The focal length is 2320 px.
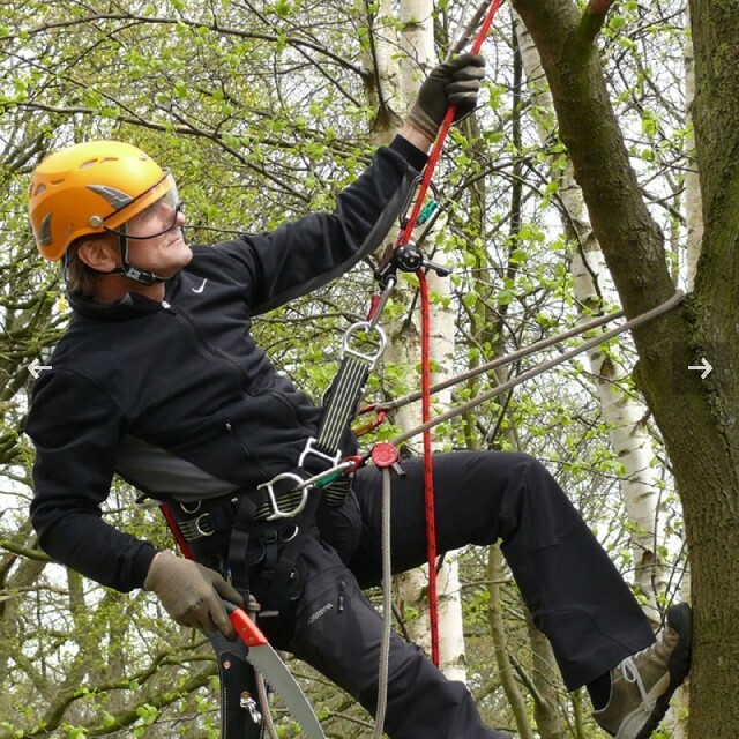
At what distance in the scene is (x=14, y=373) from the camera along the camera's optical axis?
21984 millimetres

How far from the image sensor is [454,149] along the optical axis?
1420cm

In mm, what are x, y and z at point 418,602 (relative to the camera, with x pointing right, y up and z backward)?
(205, -974, -9734)

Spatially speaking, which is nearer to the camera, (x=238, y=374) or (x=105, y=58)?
(x=238, y=374)

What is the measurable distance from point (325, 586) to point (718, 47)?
1796mm

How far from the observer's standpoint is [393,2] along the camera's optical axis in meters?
17.3

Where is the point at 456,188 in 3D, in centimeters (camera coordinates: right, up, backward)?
(46, 96, -1236)

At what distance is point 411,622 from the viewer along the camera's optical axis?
9930mm

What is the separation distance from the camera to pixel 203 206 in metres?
13.2

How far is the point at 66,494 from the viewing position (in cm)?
579

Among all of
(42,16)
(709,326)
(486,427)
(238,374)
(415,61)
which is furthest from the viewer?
(42,16)

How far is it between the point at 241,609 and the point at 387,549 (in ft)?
1.35

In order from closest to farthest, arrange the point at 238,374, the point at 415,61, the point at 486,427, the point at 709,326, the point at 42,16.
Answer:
the point at 709,326 < the point at 238,374 < the point at 415,61 < the point at 486,427 < the point at 42,16

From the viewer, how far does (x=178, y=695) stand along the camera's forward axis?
51.9 ft

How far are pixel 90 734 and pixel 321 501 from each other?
10.6m

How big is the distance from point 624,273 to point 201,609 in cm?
128

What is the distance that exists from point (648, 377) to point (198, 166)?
8292 mm

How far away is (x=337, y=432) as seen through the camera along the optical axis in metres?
6.00

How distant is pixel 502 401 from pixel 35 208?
23.7 ft

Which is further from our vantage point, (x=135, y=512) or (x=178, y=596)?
(x=135, y=512)

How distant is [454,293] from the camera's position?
39.9 feet

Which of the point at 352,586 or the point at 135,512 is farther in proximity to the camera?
the point at 135,512

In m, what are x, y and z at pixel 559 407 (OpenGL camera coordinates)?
(1.11, -0.22, -13.53)
